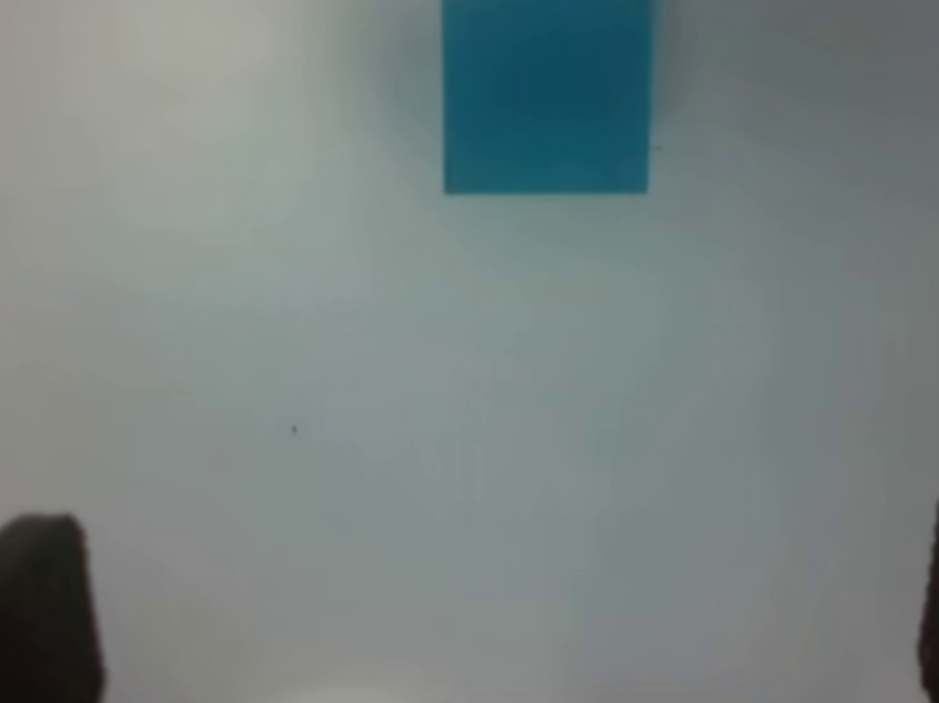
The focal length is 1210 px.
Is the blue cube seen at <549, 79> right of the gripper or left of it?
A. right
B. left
A. right
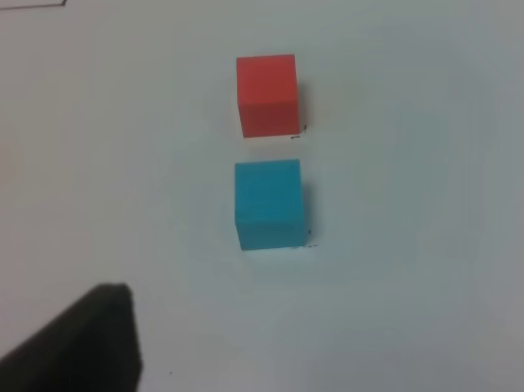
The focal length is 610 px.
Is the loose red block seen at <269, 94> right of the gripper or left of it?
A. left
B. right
A. left
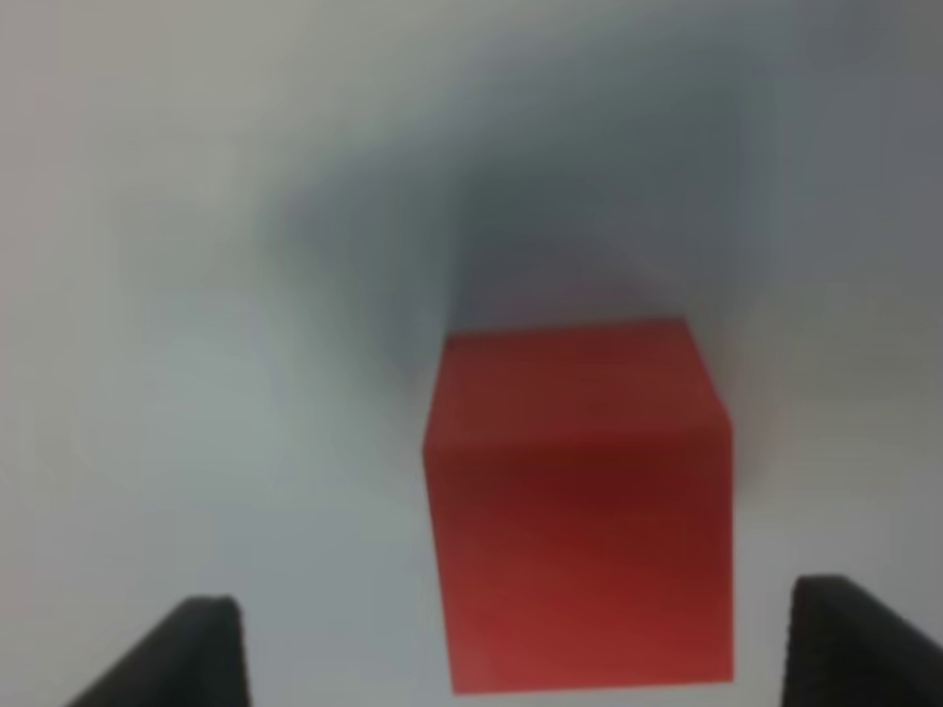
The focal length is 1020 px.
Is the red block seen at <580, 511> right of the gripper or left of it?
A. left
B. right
B. right
